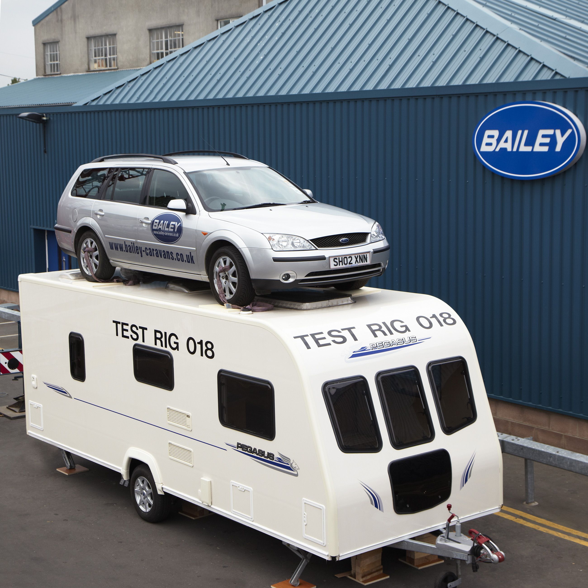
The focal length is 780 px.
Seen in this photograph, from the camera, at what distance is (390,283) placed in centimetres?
1274

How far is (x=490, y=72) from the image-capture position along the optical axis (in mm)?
12391

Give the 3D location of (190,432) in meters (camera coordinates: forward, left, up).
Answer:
(7.84, 1.03, -1.38)

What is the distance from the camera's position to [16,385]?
14969 millimetres

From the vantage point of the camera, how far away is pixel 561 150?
33.8 ft

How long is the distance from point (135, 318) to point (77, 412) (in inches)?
70.3

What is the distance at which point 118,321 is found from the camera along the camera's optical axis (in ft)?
28.5

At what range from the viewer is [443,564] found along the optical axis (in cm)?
763

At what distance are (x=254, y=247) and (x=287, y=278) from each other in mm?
445

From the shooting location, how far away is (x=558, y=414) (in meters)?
10.9

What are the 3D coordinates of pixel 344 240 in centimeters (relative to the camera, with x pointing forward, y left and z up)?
(798, -51, 55)

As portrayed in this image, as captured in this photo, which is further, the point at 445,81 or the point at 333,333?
the point at 445,81

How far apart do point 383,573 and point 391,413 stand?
1.62 meters

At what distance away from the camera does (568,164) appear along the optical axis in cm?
1026

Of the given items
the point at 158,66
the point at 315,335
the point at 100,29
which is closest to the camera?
the point at 315,335

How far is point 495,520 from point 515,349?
314 cm

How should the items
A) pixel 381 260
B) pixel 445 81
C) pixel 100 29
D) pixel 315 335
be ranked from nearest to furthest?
pixel 315 335
pixel 381 260
pixel 445 81
pixel 100 29

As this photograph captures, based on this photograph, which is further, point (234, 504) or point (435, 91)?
point (435, 91)

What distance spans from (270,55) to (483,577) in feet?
40.0

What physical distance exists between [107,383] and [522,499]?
513 cm

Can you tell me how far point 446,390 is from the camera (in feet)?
24.3

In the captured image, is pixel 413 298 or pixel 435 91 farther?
pixel 435 91

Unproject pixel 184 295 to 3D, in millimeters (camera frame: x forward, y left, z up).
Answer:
(8633, 1210, -16)
